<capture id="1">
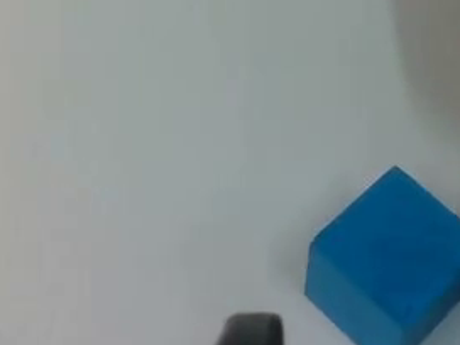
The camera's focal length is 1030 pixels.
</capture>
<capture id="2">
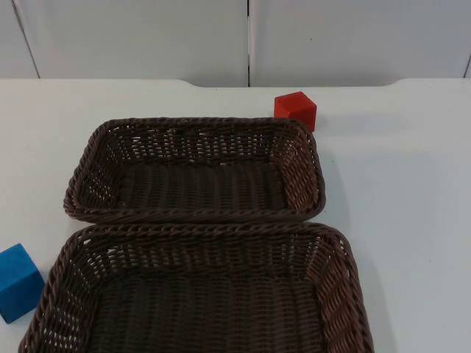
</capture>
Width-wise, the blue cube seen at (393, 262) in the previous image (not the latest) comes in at seven centimetres.
